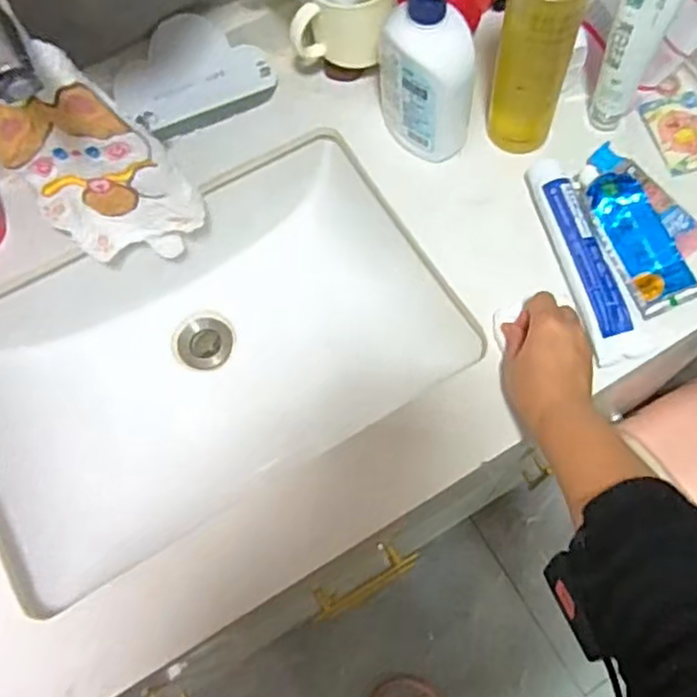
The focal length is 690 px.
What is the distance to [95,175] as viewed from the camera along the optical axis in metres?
0.606

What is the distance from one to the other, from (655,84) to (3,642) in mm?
752

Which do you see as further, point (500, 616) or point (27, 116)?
point (500, 616)

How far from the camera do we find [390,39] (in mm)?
581

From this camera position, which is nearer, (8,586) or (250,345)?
(8,586)

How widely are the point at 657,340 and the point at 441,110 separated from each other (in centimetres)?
27.6

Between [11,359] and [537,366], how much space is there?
0.523 meters

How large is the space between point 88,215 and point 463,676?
1061mm

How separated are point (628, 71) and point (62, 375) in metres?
0.630

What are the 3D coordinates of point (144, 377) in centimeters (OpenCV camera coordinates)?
(-22.1, 3.2, 78.2)

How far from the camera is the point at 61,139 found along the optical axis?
0.571 metres

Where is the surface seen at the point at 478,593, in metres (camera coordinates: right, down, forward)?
(0.249, 0.468, 1.289)

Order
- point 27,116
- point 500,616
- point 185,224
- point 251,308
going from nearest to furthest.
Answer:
point 27,116 < point 185,224 < point 251,308 < point 500,616

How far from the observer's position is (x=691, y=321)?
0.594m

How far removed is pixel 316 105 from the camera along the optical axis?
0.722 meters

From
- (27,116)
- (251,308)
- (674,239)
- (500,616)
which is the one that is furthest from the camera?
(500,616)

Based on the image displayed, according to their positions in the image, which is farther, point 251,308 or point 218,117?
point 251,308

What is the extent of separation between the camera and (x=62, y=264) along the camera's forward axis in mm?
735

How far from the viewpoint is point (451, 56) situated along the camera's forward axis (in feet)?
1.877

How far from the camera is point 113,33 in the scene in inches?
26.13

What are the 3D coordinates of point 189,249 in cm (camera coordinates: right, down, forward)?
(-17.1, -10.8, 77.9)

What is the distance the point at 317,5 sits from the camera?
0.631 m

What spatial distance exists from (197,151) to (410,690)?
38.93 inches
